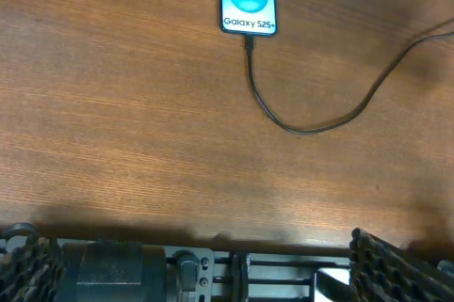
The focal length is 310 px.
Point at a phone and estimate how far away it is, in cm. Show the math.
Position in the image: (249, 16)
Opposite edges: (220, 4), (275, 4)
Apparent size = 275 − 220 = 55 px
Actual size ≈ 7.5 cm
Distance = focal length × actual size ÷ apparent size = 310 × 7.5 ÷ 55 = 42.3 cm
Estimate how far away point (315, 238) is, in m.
0.388
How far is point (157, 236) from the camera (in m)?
0.342
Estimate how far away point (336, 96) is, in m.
0.422
